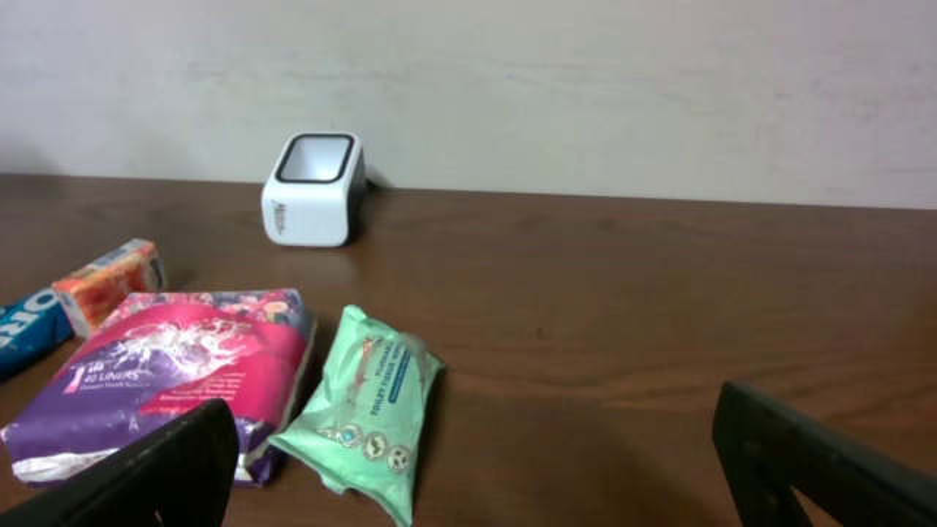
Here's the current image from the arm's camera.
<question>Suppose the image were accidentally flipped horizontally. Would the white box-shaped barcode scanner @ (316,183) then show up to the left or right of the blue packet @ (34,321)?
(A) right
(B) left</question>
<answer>B</answer>
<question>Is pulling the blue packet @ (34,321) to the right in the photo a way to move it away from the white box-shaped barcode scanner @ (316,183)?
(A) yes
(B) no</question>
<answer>B</answer>
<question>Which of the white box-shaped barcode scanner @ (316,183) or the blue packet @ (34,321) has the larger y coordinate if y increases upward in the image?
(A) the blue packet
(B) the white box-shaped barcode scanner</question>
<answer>B</answer>
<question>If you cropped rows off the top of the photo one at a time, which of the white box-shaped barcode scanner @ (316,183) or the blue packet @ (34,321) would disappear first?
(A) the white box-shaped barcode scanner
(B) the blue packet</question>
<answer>A</answer>
